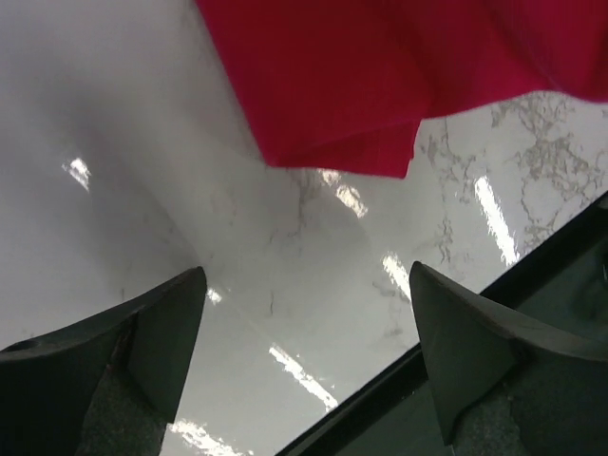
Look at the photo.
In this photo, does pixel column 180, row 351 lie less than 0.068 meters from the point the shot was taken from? no
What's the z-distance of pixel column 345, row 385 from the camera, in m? 0.199
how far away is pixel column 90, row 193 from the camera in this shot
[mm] 129
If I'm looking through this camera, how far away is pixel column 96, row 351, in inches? 2.9
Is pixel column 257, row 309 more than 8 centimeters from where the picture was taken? yes
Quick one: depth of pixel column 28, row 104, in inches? 4.5
